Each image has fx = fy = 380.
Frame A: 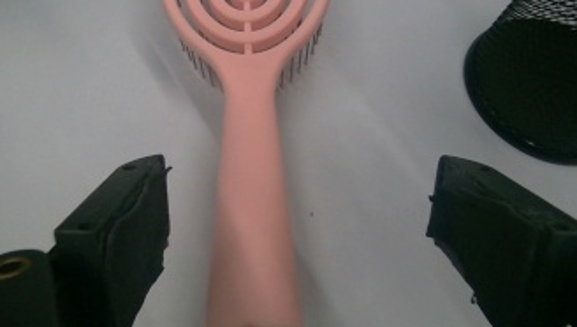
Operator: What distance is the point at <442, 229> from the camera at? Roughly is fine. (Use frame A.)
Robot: Judging by eye, the point at <442, 229> is 9 cm from the camera.
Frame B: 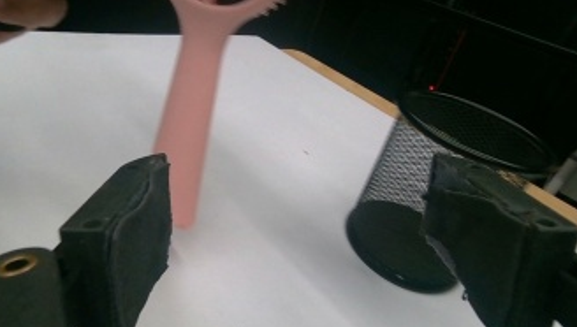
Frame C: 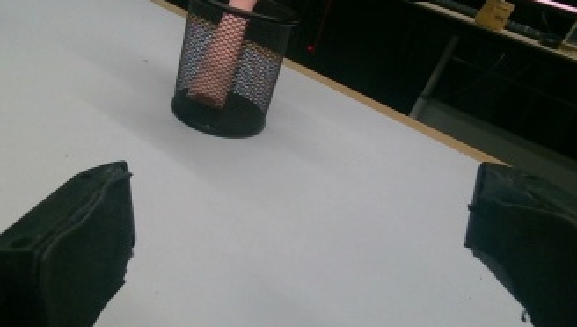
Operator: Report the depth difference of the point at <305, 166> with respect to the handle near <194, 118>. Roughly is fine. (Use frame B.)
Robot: Depth-wise, the point at <305, 166> exceeds the handle near <194, 118> by 16 cm.
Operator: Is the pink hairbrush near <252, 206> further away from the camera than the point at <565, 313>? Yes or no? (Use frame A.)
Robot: yes
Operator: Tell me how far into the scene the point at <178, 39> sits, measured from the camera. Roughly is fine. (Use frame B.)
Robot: In camera coordinates, the point at <178, 39> has a depth of 50 cm.
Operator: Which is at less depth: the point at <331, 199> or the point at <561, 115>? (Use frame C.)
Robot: Of the point at <331, 199> and the point at <561, 115>, the camera is closer to the point at <331, 199>.
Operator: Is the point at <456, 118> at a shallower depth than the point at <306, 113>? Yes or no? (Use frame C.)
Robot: no
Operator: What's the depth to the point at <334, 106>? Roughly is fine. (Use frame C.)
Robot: Seen from the camera, the point at <334, 106> lies at a depth of 44 cm.
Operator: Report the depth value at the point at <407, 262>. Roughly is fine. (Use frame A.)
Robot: In camera coordinates, the point at <407, 262> has a depth of 16 cm.
